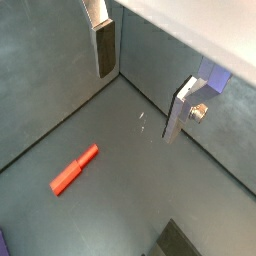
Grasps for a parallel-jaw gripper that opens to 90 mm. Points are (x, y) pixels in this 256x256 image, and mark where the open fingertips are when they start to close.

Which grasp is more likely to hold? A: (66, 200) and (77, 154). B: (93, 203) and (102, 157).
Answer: A

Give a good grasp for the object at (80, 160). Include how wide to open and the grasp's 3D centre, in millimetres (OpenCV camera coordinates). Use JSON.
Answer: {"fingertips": [[69, 155], [87, 185]], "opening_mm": 66, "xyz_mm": [-93, 60, 308]}

